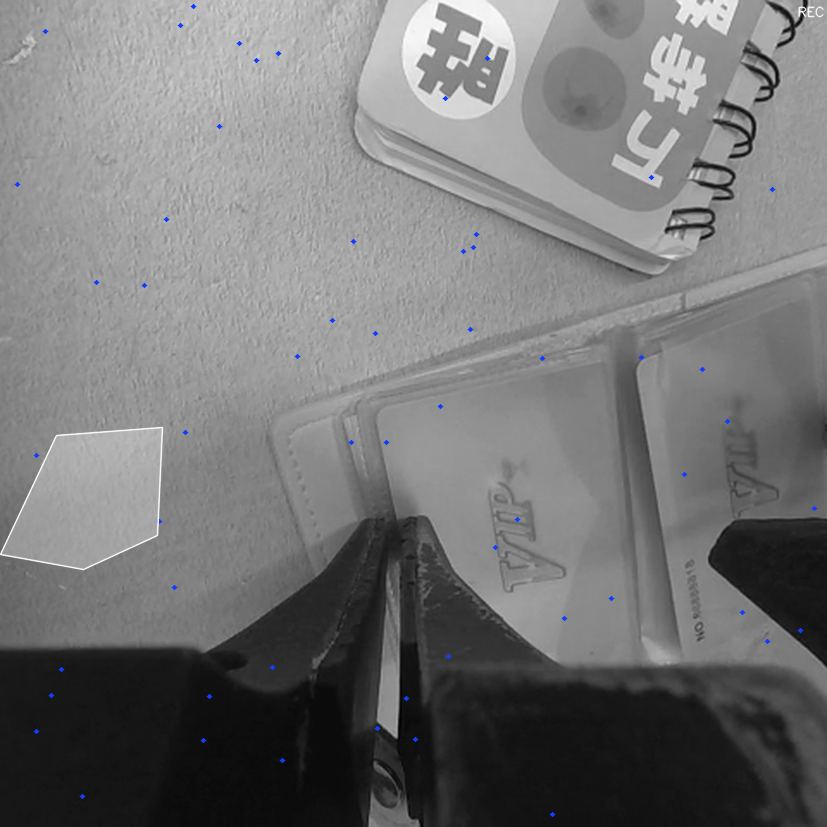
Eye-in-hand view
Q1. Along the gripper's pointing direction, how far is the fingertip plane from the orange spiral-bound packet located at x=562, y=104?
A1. around 5.4 cm

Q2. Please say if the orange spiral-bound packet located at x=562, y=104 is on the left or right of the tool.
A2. right

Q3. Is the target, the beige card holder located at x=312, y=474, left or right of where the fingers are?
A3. left

